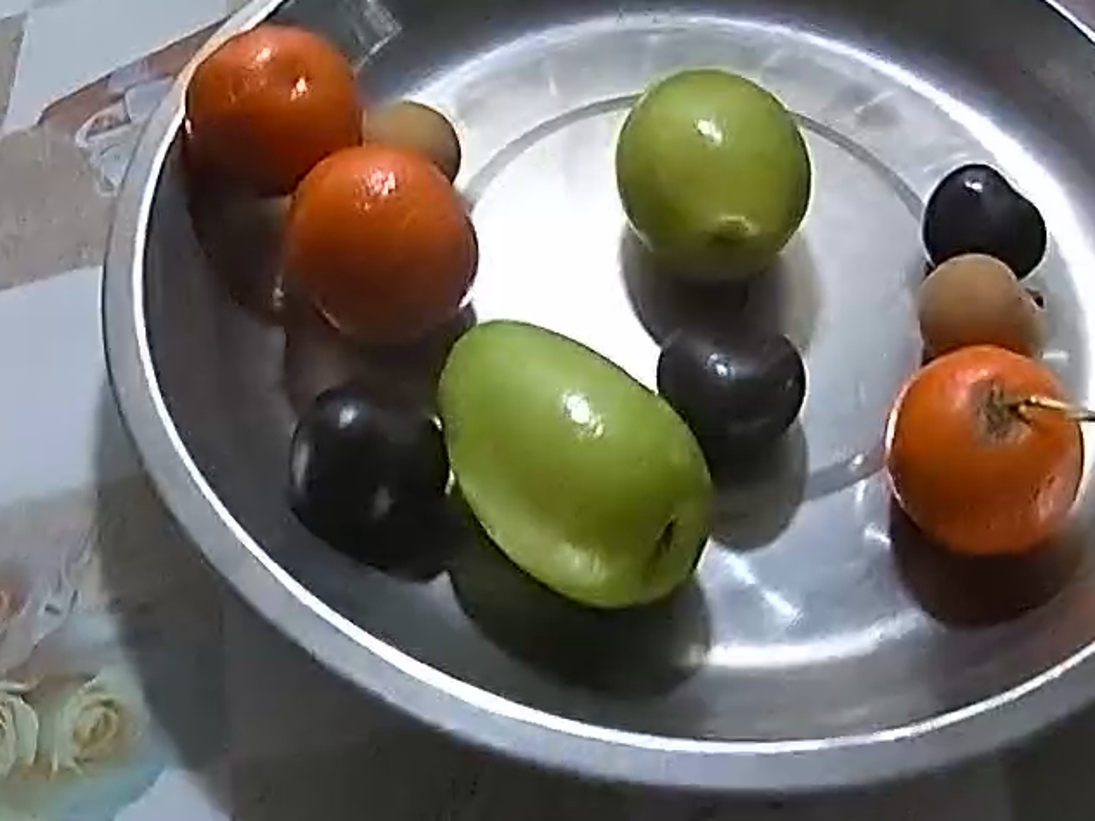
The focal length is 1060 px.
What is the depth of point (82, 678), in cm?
19.4
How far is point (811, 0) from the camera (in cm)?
23.7
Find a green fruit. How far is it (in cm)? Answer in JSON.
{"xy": [570, 461], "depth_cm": 16.4}
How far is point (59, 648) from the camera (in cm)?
19.8
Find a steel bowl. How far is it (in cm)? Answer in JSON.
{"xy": [830, 650], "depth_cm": 17.7}
